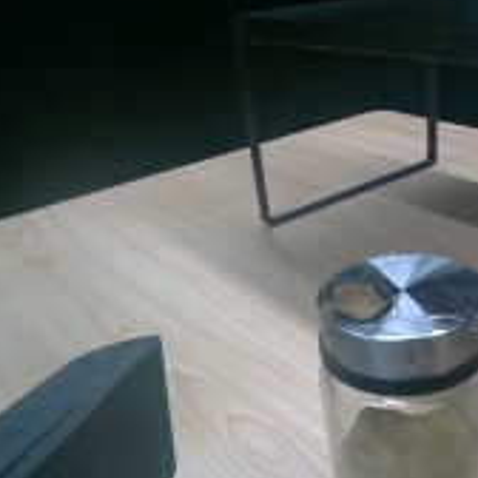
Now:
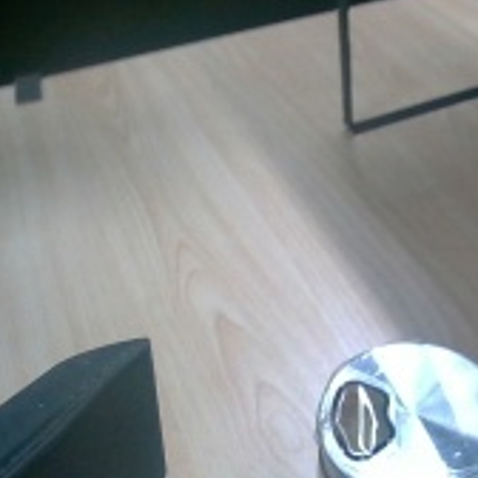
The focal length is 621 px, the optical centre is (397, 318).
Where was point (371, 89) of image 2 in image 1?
[279, 195]
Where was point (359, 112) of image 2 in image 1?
[275, 210]
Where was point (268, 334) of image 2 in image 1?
[230, 375]
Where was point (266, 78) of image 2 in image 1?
[180, 202]
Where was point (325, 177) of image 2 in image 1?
[255, 258]
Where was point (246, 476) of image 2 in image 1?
out of view
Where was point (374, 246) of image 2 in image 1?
hidden
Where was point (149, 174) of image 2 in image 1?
[79, 284]
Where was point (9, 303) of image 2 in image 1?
out of view
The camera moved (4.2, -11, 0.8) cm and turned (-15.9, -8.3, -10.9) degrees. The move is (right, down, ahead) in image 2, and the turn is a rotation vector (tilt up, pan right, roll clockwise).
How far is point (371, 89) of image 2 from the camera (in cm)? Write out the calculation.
In image 1: (279, 195)
Lens distortion: small
With the camera's turn undone = (279, 195) rotated by (15.9, 8.3, 10.9) degrees = (408, -10)
Parallax in y = -10 − 89 = -99 px
Pixels from centre = -10 − 318 = -328 px
Depth = (focal length × move down − pixels from centre × move ahead) / parallax = (621 × (-11) − (-328) × 0.8) / (-99) = (-6831 − (-262.4)) / (-99) = -6568.6 / (-99) = 66.3 cm
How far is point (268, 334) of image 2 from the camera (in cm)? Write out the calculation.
In image 1: (230, 375)
Lens distortion: small
With the camera's turn undone = (230, 375) rotated by (15.9, 8.3, 10.9) degrees = (330, 179)
Parallax in y = 179 − 334 = -155 px
Pixels from centre = 179 − 318 = -139 px
Depth = (focal length × move down − pixels from centre × move ahead) / parallax = (621 × (-11) − (-139) × 0.8) / (-155) = (-6831 − (-111.2)) / (-155) = -6719.8 / (-155) = 43.4 cm
